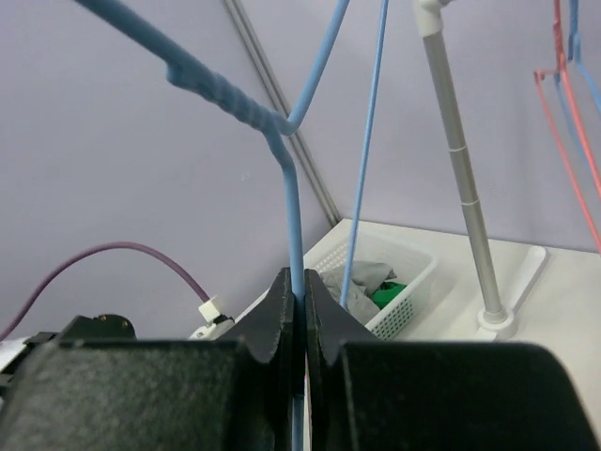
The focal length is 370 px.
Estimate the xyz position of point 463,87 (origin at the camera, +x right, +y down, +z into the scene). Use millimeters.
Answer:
(273, -243, 627)

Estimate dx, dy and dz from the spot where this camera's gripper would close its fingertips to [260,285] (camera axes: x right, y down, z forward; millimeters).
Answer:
(-122, 138, 896)

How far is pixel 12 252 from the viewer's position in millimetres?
680

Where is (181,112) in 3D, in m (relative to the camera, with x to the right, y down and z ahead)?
(-0.282, -0.269, 0.841)

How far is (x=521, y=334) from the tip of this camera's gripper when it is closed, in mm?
572

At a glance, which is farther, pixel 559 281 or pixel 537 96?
pixel 559 281

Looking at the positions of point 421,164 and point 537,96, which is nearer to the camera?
point 537,96

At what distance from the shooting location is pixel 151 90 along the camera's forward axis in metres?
0.793

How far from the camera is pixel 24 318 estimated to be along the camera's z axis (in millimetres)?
709

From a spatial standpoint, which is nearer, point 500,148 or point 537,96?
point 537,96

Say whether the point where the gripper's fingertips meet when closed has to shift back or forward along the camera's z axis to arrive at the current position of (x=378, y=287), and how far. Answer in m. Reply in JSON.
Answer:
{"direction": "forward", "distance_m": 0.557}

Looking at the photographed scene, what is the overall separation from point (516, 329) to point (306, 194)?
0.669 m

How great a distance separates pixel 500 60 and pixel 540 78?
0.067 meters

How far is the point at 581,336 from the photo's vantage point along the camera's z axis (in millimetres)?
536

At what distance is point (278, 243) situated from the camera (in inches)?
41.83

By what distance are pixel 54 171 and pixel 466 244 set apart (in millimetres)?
859

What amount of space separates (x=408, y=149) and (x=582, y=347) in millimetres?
471

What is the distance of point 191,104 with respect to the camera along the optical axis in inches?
33.59

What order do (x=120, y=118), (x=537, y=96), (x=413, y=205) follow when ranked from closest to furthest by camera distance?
1. (x=537, y=96)
2. (x=120, y=118)
3. (x=413, y=205)

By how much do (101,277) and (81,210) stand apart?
0.149m

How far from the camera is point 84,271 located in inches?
30.01

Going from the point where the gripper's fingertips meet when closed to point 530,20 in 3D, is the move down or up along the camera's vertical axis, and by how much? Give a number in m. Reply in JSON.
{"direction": "up", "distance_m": 0.310}

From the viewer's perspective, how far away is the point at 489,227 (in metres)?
0.778

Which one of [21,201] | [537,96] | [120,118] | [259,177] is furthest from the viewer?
[259,177]

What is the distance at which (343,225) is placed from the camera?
3.641 ft

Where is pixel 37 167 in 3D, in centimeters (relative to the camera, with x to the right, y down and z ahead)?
(-50.3, -11.6, 68.4)
